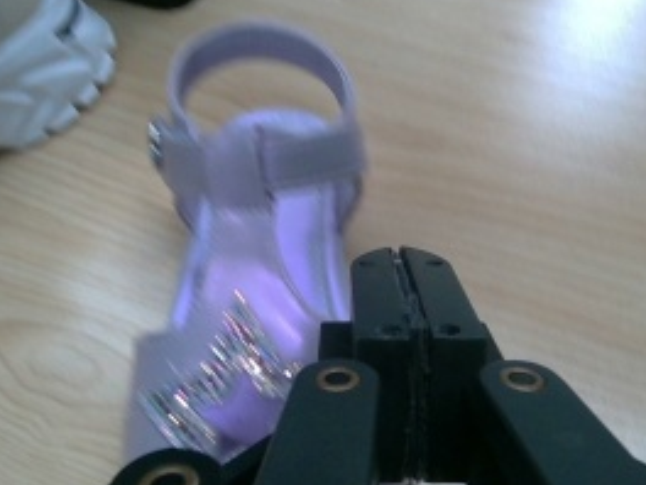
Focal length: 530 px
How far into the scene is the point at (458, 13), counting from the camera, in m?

Roughly 0.278 m

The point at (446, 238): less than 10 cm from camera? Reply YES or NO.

NO

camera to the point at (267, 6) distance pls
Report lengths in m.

Roughly 0.290 m

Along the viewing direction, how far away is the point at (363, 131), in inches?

Roughly 9.0 in

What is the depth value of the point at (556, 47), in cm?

Roughly 25.8 cm

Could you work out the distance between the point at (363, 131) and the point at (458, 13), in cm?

Roughly 10.2 cm

